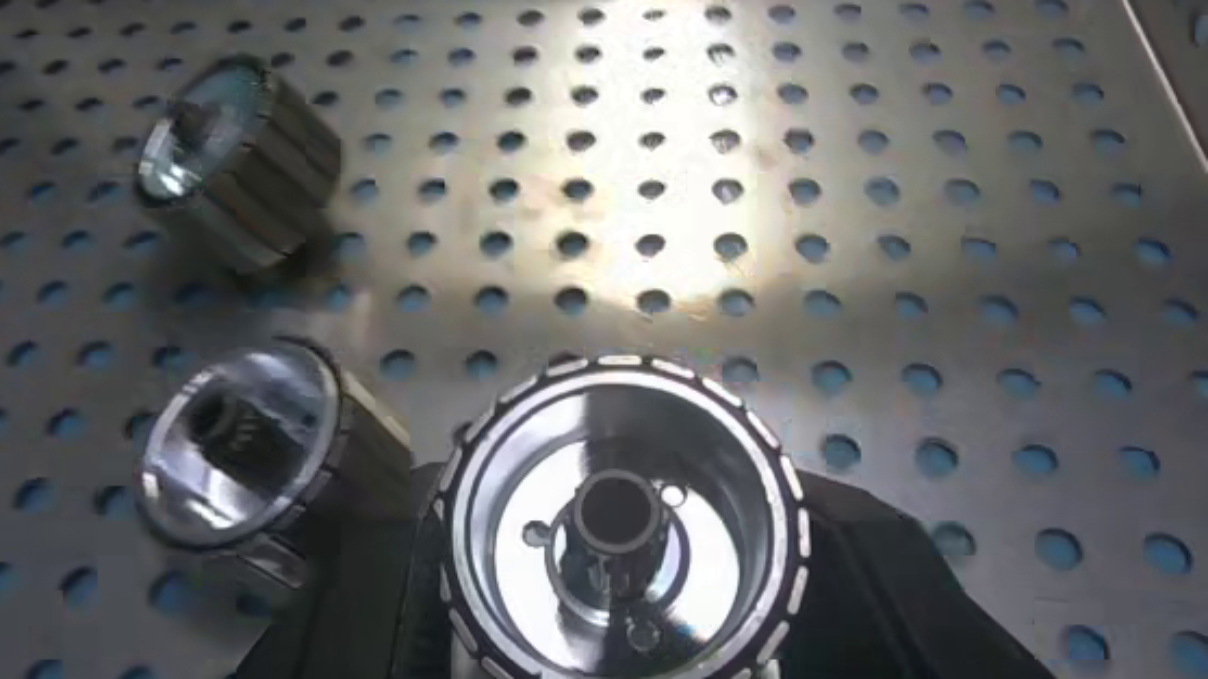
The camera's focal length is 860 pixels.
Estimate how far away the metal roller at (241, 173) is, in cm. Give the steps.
Real size: about 3.6 cm
Edge pixels: (179, 236), (308, 107)
Size in the image = sqrt((308 - 179)^2 + (236 - 107)^2) = 182 px
Distance from the camera = focal length * real size / size in the image = 860 * 3.6 / 182 = 17.0 cm
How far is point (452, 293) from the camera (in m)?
0.17
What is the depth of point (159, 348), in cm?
17.0
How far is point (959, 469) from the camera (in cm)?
13.5
